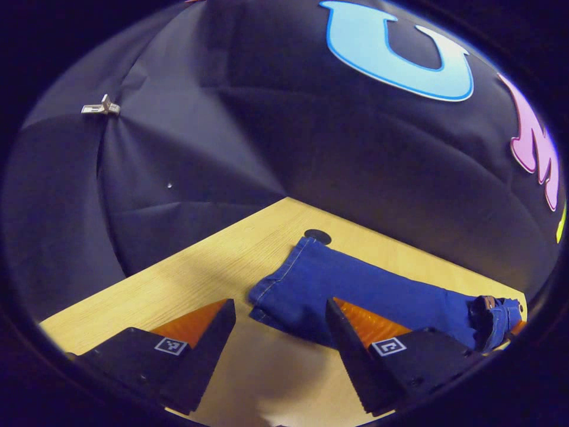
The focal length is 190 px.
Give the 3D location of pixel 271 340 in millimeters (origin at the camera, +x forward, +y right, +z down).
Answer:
(140, -12, 135)

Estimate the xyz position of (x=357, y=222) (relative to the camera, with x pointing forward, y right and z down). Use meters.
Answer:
(0.430, 0.175, 0.024)

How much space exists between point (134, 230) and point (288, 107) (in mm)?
480

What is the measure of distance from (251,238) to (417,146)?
338 mm

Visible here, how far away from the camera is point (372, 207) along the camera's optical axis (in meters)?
0.385

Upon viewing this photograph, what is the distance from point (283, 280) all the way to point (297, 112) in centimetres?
33.4

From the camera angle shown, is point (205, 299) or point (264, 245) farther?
point (264, 245)

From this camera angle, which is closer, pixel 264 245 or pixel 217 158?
pixel 264 245

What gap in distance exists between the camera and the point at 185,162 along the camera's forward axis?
1.280 ft

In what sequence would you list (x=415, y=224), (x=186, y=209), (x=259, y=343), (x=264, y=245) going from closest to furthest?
(x=259, y=343) → (x=264, y=245) → (x=415, y=224) → (x=186, y=209)

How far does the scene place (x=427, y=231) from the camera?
0.343 meters

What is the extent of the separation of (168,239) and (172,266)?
295mm

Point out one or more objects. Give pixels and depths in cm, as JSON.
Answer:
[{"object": "cuffs", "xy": [274, 284], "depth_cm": 20.6}]

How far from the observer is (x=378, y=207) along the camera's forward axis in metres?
0.377

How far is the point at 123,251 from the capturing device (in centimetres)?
34.4

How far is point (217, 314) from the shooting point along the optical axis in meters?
0.110

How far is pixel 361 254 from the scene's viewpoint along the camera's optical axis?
1.046 feet

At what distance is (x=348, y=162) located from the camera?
0.347 m
